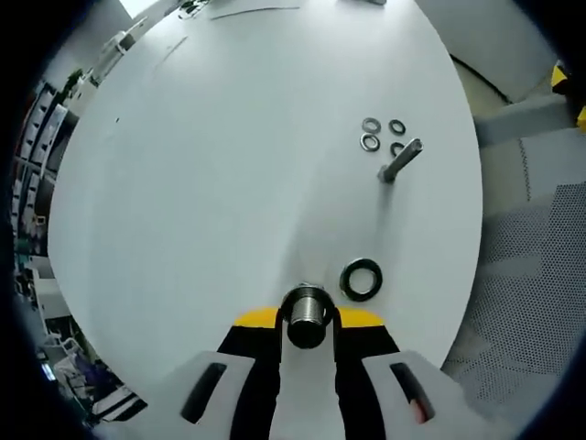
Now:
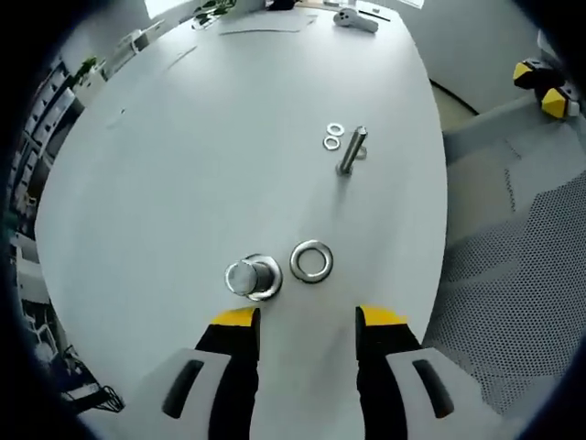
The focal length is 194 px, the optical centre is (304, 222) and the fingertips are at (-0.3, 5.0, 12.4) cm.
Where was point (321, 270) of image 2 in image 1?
[371, 287]
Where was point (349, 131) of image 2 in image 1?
[386, 128]
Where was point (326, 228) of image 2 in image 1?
[373, 244]
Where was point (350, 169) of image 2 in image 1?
[395, 175]
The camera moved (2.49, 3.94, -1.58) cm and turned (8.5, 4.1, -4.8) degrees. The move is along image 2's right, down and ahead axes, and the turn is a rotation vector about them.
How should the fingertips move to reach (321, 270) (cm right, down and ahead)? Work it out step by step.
In image 1: (371, 287)
Lens distortion: too large to triangulate
Estimated depth ≈ 15.7 cm
Right of the camera = (x − centre x) × depth ÷ focal length = (321 − 304) × 15.7 ÷ 194 = 1.4 cm
Down from the camera = (y − centre y) × depth ÷ focal length = (270 − 222) × 15.7 ÷ 194 = 3.9 cm
From the fingertips = (right, down, depth) − fingertips = (1.4, 3.9, 15.7) − (-0.3, 5.0, 12.4) = (1.7, -1.1, 3.3) cm
Between the fingers? no
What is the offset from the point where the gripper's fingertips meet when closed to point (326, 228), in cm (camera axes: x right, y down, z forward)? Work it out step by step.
In image 1: (373, 244)
Lens distortion: small
Corrected for the turn = (373, 244) rotated by (-8.5, -4.1, 4.8) degrees = (356, 278)
Parallax in y = 278 − 228 = 50 px
Pixels from centre = 278 − 222 = 56 px
Depth = (focal length × move down − pixels from centre × move ahead) ÷ parallax = (194 × 3.94 − 56 × (-1.58)) ÷ 50 = (764.36 − (-88.48)) ÷ 50 = 852.84 ÷ 50 = 17.1 cm
Right of the camera = (x − centre x) × depth ÷ focal length = (326 − 304) × 17.1 ÷ 194 = 1.9 cm
Down from the camera = (y − centre y) × depth ÷ focal length = (228 − 222) × 17.1 ÷ 194 = 0.5 cm
From the fingertips = (right, down, depth) − fingertips = (1.9, 0.5, 17.1) − (-0.3, 5.0, 12.4) = (2.2, -4.5, 4.7) cm
Between the fingers? no
